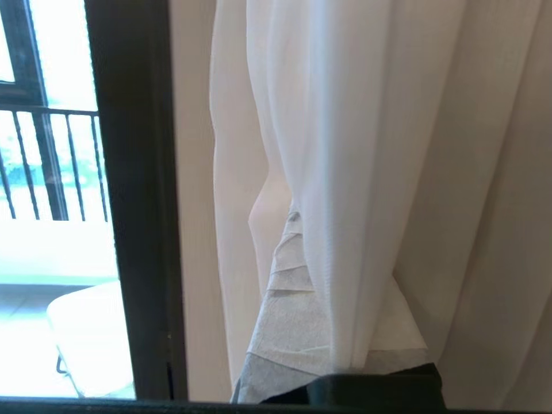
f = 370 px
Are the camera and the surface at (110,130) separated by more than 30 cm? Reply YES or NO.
YES
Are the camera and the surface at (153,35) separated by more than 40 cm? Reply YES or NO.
NO
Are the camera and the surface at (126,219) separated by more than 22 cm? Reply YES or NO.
YES
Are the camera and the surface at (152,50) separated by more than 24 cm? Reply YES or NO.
YES
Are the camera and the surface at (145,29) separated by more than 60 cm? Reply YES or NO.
NO
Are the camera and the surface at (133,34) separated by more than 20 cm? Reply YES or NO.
YES
